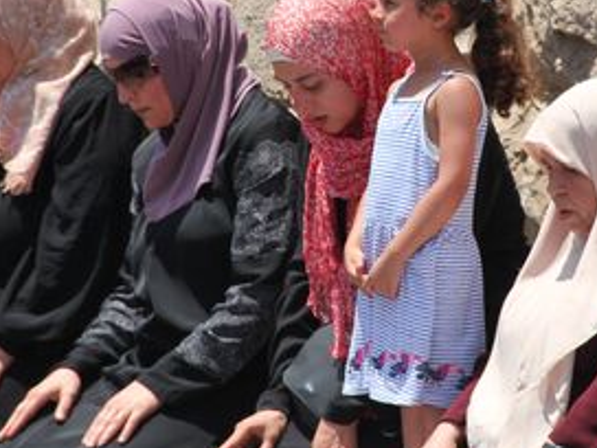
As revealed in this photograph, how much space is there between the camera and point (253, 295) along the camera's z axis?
1278 cm

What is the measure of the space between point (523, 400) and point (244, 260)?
1.81m

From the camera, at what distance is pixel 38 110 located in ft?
46.6

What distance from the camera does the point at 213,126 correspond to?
13.2m

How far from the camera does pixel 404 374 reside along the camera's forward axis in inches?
464

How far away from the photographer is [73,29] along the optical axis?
1461 centimetres

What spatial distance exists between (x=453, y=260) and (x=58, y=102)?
8.55 ft

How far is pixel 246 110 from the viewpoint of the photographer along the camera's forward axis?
13276 millimetres

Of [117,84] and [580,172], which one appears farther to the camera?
[117,84]

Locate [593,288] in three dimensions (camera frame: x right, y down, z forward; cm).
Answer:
(65, 14, 1115)

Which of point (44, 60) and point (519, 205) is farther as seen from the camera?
point (44, 60)

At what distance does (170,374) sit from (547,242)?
166 centimetres

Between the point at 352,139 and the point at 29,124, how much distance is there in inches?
76.8

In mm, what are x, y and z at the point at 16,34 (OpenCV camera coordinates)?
(-809, -545, 14474)

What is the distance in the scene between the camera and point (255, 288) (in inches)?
503

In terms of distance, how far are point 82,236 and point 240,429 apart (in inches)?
55.7

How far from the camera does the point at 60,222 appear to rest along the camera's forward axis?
1389cm

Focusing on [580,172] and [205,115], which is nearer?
[580,172]

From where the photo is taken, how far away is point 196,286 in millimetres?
13173

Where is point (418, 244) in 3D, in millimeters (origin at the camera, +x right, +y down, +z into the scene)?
(279, 49, 11763)

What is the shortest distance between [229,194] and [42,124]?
115 centimetres
